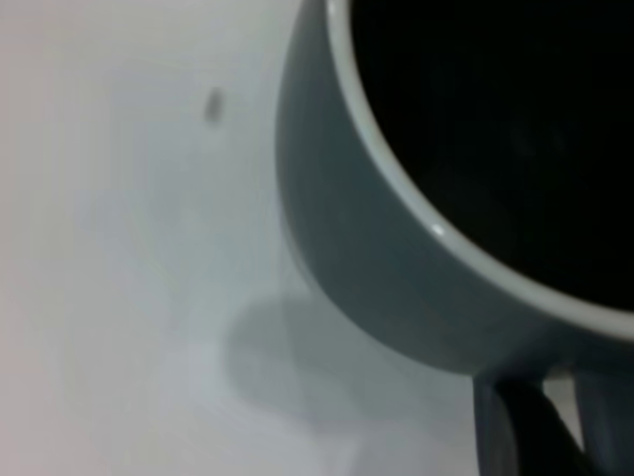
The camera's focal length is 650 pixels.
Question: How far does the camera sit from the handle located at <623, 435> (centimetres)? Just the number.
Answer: 12.0

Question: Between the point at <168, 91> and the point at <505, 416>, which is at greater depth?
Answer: point at <168, 91>

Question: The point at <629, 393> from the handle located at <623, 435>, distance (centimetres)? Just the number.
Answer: 0.8

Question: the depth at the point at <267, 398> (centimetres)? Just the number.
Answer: 17.8

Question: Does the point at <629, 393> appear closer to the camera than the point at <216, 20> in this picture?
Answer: yes

